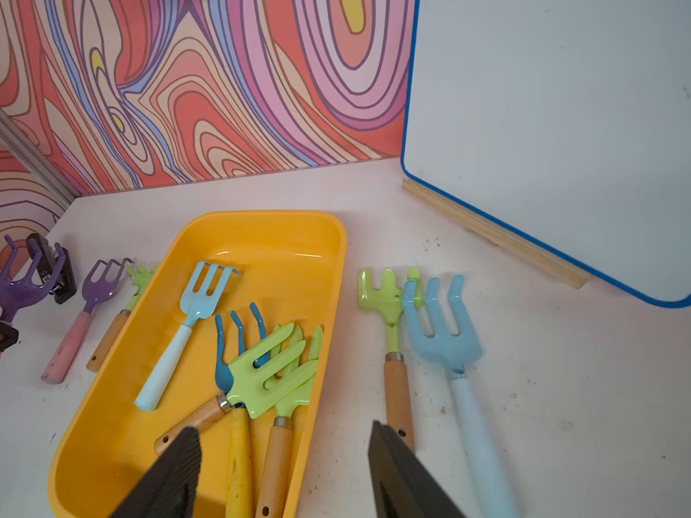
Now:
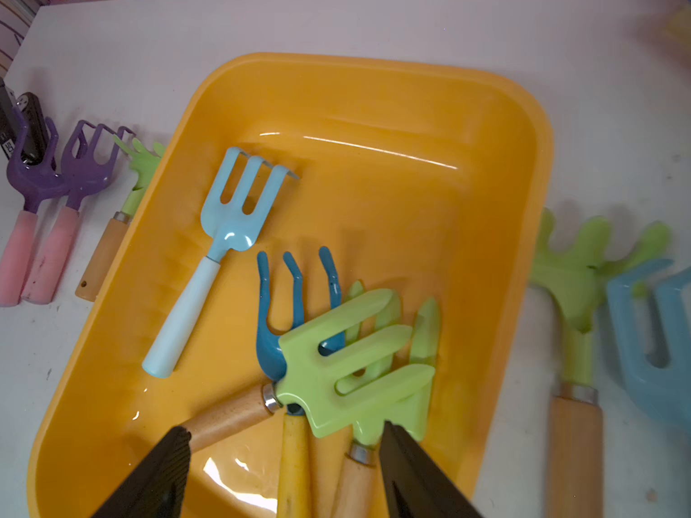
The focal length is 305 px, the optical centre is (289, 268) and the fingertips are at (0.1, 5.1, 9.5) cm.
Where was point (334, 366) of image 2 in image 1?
[263, 372]
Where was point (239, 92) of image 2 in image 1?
[205, 232]
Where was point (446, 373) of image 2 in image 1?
[326, 362]
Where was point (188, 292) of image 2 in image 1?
[170, 349]
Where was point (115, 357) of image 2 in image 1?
[117, 394]
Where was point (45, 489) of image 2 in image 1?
[61, 484]
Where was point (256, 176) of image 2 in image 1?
[215, 274]
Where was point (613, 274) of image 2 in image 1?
[404, 296]
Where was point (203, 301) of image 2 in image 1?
[180, 354]
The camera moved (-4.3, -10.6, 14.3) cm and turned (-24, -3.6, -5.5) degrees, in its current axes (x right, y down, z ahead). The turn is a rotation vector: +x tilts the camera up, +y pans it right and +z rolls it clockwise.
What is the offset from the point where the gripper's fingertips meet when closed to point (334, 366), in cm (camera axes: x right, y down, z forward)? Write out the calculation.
Match in image 1: (263, 372)
Lens distortion: small
Without the rotation = (263, 372) rotated by (24, 3.6, 5.5) degrees = (280, 239)
Parallax in y = 239 - 366 = -127 px
Pixels from centre = 239 - 268 = -29 px
Depth = (focal length * move down - pixels from centre * move ahead) / parallax = (305 * (-10.6) - (-29) * 14.3) / (-127) = (-3233 - (-414.7)) / (-127) = -2818.3 / (-127) = 22.2 cm
Right of the camera: about 3.3 cm
Down from the camera: about 6.6 cm
Offset = (right, down, depth) - fingertips = (3.3, 6.6, 22.2) - (0.1, 5.1, 9.5) = (3.2, 1.5, 12.7) cm
Would the fingertips close on that exact spot? no
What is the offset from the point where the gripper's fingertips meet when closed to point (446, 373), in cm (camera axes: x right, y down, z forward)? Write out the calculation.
Match in image 1: (326, 362)
Lens distortion: small
Without the rotation = (326, 362) rotated by (24, 3.6, 5.5) degrees = (341, 236)
Parallax in y = 236 - 373 = -137 px
Pixels from centre = 236 - 268 = -32 px
Depth = (focal length * move down - pixels from centre * move ahead) / parallax = (305 * (-10.6) - (-32) * 14.3) / (-137) = (-3233 - (-457.6)) / (-137) = -2775.4 / (-137) = 20.3 cm
Right of the camera: about 10.5 cm
Down from the camera: about 6.5 cm
Offset = (right, down, depth) - fingertips = (10.5, 6.5, 20.3) - (0.1, 5.1, 9.5) = (10.4, 1.4, 10.8) cm
Would the fingertips close on that exact spot? no
